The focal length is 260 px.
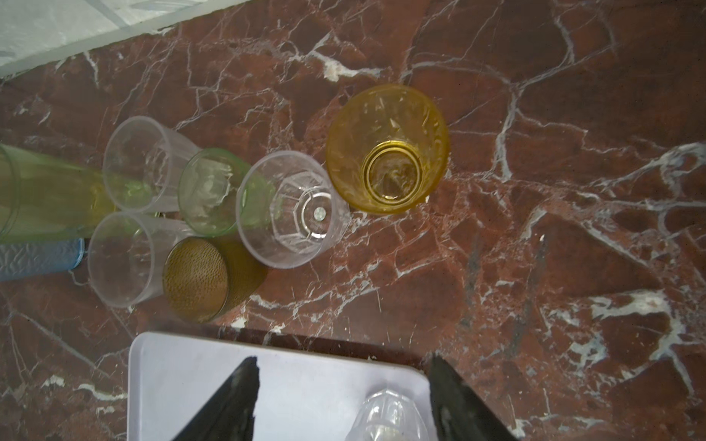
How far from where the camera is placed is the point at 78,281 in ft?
1.195

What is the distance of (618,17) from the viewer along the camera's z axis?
9.07 inches

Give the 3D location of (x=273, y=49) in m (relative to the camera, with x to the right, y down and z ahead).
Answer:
(-0.094, -0.189, 0.302)

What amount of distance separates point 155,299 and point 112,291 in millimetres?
103

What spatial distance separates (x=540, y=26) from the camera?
243 mm

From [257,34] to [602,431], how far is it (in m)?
0.500

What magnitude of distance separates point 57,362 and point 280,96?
1.653 feet

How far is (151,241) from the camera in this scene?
223mm

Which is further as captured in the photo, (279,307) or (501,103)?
(279,307)

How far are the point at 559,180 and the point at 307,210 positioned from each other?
237mm

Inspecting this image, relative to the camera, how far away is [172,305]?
8.97 inches

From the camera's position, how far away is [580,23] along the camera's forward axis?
236 millimetres

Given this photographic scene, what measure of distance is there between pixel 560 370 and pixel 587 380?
0.064ft

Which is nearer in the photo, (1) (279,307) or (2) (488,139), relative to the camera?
(2) (488,139)

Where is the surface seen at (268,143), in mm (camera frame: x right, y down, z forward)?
(-101, -85, 300)

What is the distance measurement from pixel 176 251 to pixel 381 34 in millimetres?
288

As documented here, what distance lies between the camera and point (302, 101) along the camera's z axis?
292 mm

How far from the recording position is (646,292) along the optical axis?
0.721 ft

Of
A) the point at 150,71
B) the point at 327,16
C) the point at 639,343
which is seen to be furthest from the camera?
the point at 150,71

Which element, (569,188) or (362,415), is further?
(362,415)

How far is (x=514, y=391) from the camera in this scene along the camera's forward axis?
23.7cm

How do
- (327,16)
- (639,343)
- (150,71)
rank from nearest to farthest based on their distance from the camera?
(639,343) < (327,16) < (150,71)

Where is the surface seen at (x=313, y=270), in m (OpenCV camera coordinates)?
(-0.045, 0.052, 0.283)
